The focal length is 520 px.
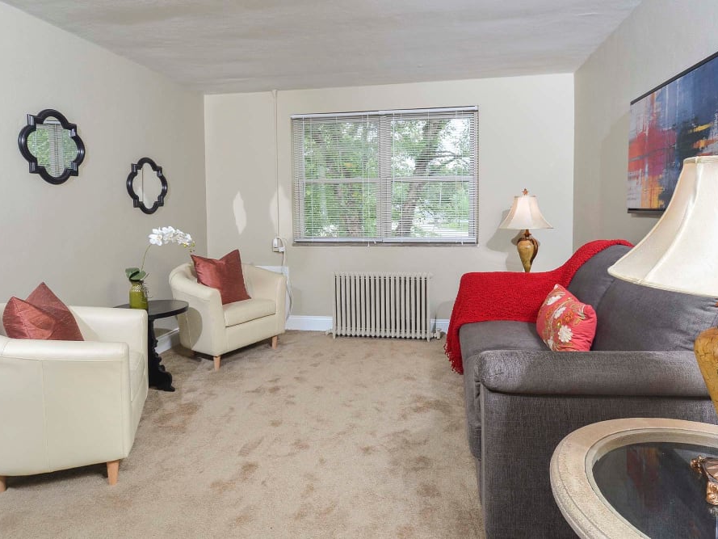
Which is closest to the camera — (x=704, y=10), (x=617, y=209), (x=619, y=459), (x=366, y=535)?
(x=619, y=459)

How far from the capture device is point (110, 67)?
3.89m

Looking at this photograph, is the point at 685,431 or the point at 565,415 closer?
the point at 685,431

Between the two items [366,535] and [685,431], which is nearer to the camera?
[685,431]

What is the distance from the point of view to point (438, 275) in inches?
196

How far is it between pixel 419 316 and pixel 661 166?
2.54m

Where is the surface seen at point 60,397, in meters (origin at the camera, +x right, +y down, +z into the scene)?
(-1.20, 0.52, 2.12)

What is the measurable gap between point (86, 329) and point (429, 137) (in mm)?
3372

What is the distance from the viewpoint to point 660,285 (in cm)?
96

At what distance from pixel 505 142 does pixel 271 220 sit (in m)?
2.38

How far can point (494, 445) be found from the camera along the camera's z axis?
1.62 meters

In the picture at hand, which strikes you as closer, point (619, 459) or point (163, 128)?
point (619, 459)

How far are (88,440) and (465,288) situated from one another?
2363 millimetres

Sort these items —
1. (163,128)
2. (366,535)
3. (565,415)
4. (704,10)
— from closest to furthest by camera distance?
(565,415) < (366,535) < (704,10) < (163,128)

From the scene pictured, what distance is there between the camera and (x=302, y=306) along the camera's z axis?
5324mm

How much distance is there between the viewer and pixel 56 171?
3385 mm

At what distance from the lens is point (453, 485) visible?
2284mm

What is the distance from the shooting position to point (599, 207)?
3.98m

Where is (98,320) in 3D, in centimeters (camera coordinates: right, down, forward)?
(-137, 27, 277)

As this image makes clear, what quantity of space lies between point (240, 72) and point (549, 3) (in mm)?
2568

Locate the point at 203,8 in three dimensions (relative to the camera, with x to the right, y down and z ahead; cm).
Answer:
(-90, -150, 303)

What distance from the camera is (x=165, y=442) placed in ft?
9.08

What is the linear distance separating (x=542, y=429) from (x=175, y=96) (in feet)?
14.5
